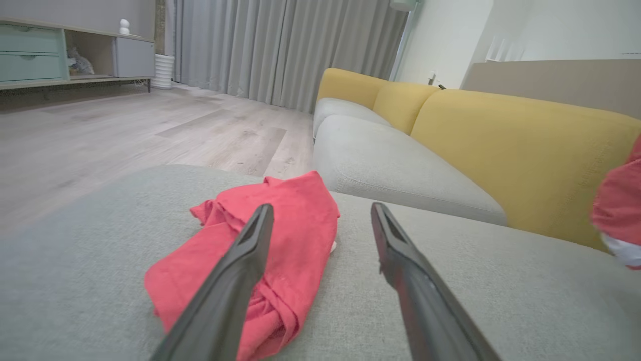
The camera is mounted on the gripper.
### camera to the crumpled red garment at 295,220 distance pls
(in cm) Digits only.
23.6

### the depth at the cabinet at 60,55 (cm)? Digits only.
142.6

### Tell me the distance between the camera and the yellow backrest at 500,145. (in cm) Digits only.
86.7

### The spot at 577,260: more than 21 cm from the lens or not? Yes or no?
yes

### Let me know the depth of the spot at 375,26. (in cm) Digits only.
316.3

### distance from camera to the spot at 195,200 (cm)? Digits only.
32.7

### Find the distance between the spot at 287,37 and the camera. (in cm) Digits only.
316.7

